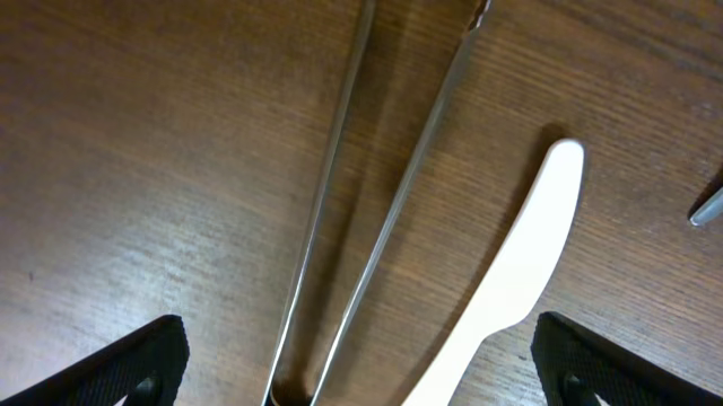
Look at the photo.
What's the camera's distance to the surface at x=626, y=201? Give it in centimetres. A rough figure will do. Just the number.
13
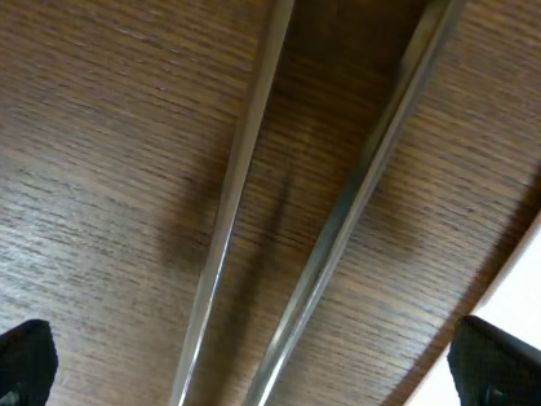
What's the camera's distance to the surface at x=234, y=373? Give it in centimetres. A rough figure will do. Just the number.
13
